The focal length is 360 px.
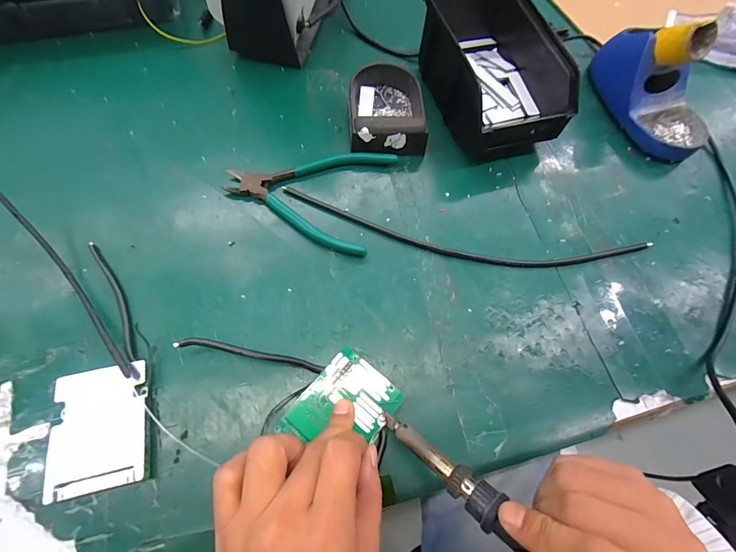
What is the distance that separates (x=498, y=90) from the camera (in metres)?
0.38

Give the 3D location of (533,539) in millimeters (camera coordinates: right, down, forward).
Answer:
(82, 130, 176)

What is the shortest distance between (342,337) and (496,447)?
14.2 cm

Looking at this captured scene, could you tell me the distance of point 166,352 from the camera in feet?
0.91

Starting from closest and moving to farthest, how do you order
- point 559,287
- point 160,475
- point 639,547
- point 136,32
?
point 639,547 → point 160,475 → point 559,287 → point 136,32

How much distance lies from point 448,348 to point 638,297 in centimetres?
18.2

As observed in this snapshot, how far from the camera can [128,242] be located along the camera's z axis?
31.5cm

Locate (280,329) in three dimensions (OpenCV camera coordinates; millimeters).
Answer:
(-72, 44, 293)

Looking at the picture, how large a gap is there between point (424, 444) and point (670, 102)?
0.45 m

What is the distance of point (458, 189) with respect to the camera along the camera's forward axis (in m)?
0.36

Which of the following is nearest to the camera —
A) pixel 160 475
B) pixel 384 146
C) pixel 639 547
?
pixel 639 547

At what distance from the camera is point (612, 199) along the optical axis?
361 mm

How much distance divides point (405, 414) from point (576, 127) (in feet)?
1.25

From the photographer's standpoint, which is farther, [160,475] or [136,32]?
[136,32]

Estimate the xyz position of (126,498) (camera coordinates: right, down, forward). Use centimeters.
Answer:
(-16.1, 14.8, 23.8)

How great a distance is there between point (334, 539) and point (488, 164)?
343 millimetres

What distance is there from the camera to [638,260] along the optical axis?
333 millimetres

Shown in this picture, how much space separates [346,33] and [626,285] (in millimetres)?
417

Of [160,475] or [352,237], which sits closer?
[160,475]

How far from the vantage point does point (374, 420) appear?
259 mm

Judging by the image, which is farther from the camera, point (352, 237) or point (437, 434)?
point (352, 237)

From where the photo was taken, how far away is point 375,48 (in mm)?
431

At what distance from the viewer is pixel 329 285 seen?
31.1 cm
